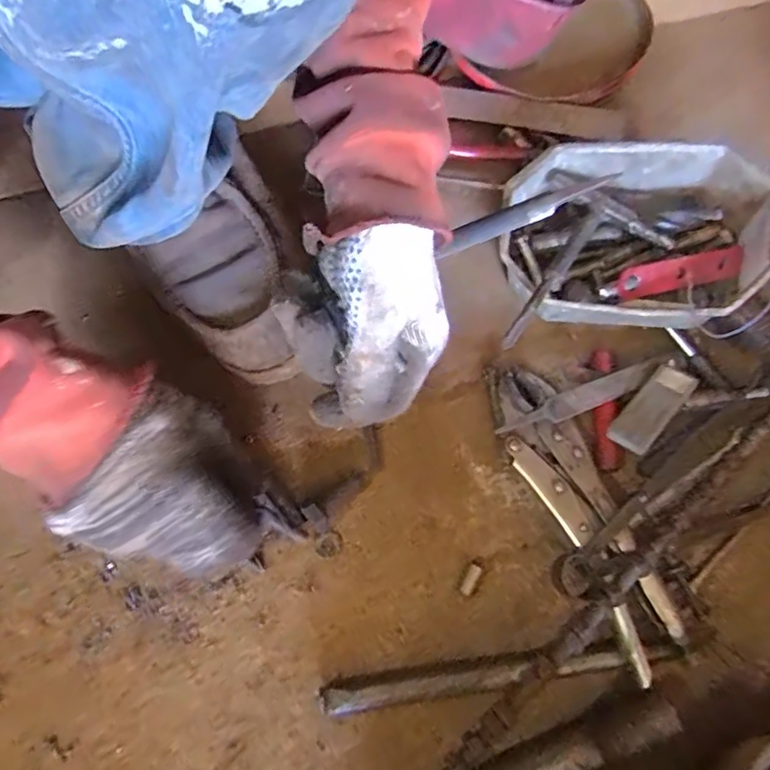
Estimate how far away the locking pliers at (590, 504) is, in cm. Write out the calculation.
Opposite edges: (644, 361), (681, 648)
Physical size across the view ≈ 20.1 cm
Size in pixels = √((681 - 644)² + (648 - 361)²) = 289 px
Focal length ≈ 560 px
Depth = focal length · physical size / size in pixels = 560 · 20.1 / 289 = 38.9 cm
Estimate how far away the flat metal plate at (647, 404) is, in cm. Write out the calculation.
Opposite edges: (682, 371), (622, 447)
Physical size across the view ≈ 7.0 cm
Size in pixels = √((682 - 622)² + (447 - 371)²) = 97 px
Depth = focal length · physical size / size in pixels = 560 · 7.0 / 97 = 40.4 cm
